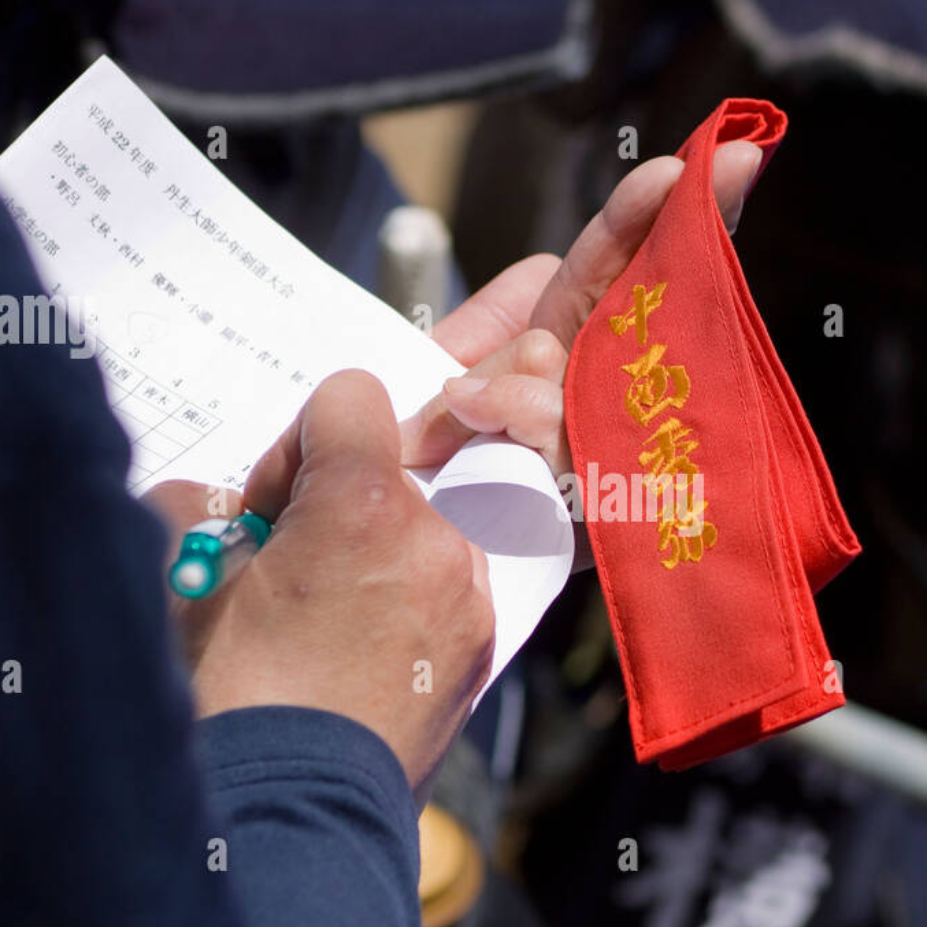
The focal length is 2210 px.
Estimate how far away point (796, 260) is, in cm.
113.6
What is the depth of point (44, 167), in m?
0.611
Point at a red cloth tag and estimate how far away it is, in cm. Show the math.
Pixel: (703, 485)
Edge pixels: (693, 133), (725, 752)
Size in pixels = √((725 - 693)² + (752 - 133)²) = 620 px
Real size ≈ 16.4 cm
Depth = focal length × real size / size in pixels = 2210 × 16.4 / 620 = 58.5 cm
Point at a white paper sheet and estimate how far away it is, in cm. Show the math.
Pixel: (245, 325)
Edge pixels: (22, 138), (560, 586)
Size in pixels = √((560 - 22)² + (586 - 138)²) = 700 px
Real size ≈ 19.4 cm
Depth = focal length × real size / size in pixels = 2210 × 19.4 / 700 = 61.2 cm
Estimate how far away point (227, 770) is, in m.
0.526
